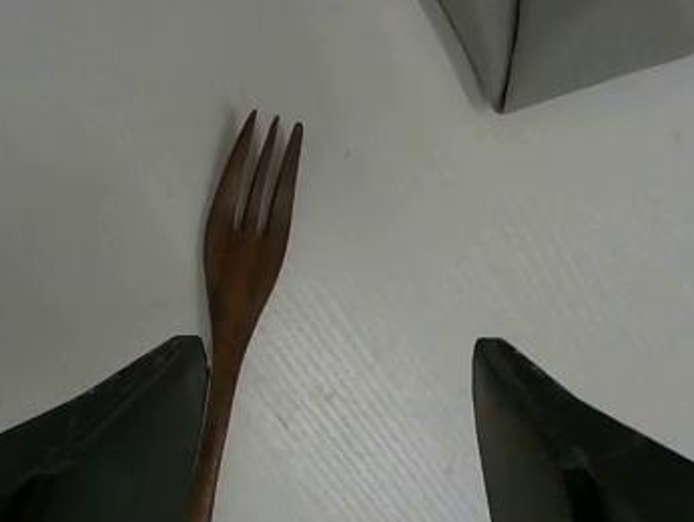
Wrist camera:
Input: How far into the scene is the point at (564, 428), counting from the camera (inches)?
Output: It's 3.8 in away.
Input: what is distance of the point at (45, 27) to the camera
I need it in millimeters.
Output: 209 mm.
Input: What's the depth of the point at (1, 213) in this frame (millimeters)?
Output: About 204 mm from the camera.
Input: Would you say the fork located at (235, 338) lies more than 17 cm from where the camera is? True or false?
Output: true
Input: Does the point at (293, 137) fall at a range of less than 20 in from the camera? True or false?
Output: true
